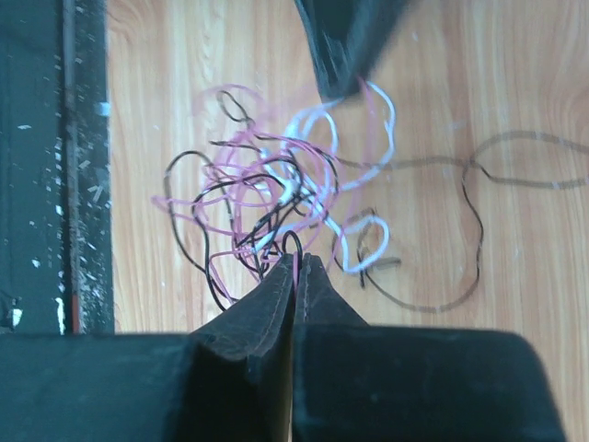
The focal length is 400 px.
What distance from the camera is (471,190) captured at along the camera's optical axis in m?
0.277

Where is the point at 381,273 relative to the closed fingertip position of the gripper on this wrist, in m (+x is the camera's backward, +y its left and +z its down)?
(-0.132, -0.062, 0.020)

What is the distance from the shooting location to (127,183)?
0.305 meters

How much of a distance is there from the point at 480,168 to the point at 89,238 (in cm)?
30.2

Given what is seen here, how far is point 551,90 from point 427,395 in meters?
0.318

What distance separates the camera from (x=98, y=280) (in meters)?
0.318

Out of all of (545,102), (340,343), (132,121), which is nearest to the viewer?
(340,343)

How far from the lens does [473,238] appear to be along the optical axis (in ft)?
0.904

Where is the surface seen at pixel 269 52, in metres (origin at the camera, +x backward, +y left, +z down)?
(-0.298, 0.019, -0.127)

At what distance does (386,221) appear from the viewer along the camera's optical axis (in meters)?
0.283

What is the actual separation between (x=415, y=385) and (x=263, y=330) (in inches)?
2.09

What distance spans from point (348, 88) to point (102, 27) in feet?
0.870

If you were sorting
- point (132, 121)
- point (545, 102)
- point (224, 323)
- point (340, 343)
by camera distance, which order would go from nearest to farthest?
point (340, 343), point (224, 323), point (545, 102), point (132, 121)

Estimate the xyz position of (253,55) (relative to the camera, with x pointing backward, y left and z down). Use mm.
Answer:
(-299, 31, -125)

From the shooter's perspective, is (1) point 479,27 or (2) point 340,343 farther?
(1) point 479,27

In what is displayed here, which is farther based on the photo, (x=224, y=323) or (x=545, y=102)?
(x=545, y=102)

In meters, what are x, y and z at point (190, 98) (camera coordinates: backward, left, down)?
(-0.303, 0.079, -0.094)

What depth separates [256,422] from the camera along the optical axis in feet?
0.202

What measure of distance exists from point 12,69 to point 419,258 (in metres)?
0.344

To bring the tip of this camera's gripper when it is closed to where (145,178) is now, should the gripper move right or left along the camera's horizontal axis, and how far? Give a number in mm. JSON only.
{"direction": "left", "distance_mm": 113}

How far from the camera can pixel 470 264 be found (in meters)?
0.275

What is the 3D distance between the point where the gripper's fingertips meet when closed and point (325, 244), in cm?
13.9

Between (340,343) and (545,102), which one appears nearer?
(340,343)

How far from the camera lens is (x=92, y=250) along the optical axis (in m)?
0.317

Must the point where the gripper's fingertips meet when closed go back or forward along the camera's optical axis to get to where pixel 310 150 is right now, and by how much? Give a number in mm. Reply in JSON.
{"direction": "forward", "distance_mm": 141}

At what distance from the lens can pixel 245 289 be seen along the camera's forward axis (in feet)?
0.959

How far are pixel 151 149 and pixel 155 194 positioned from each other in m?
0.035
